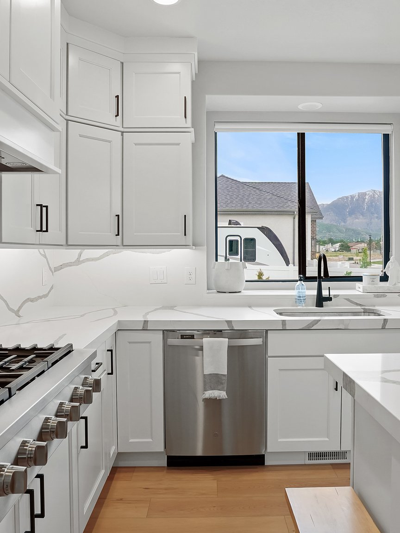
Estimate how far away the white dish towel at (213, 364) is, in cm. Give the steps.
Edges: (215, 338), (214, 399)
Real size ≈ 33.7 cm
Size in the image = √((215 − 214)² + (399 − 338)²) = 61 px
Focal length ≈ 470 px
Distance from the camera = focal length × real size / size in the image = 470 × 33.7 / 61 = 259.7 cm
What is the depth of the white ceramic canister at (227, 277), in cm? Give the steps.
Edges: (213, 277), (245, 277)
Real size ≈ 22.3 cm
Size in the image = 245 − 213 = 32 px
Distance from the camera = focal length × real size / size in the image = 470 × 22.3 / 32 = 327.5 cm
